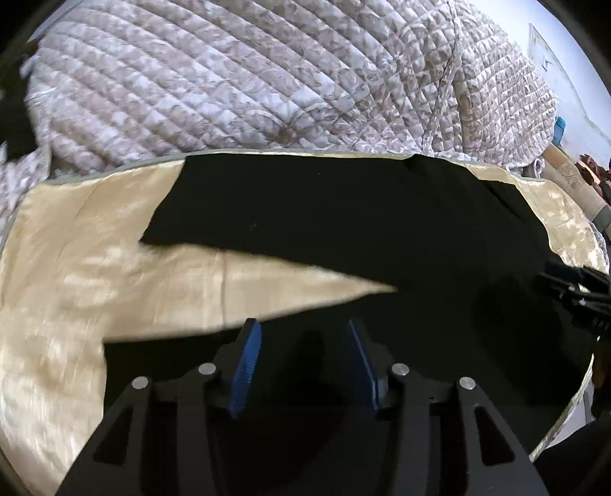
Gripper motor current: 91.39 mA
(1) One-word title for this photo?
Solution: Fabric
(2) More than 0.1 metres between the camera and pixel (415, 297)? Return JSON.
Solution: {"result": true}
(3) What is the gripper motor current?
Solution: 91.39 mA
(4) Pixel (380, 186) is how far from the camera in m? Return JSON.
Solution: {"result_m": 0.261}
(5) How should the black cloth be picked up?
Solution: Pinch an edge and lift gently.
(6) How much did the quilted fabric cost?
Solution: Can't tell from the photo.
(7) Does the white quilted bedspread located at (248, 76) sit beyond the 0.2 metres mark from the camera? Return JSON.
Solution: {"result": true}
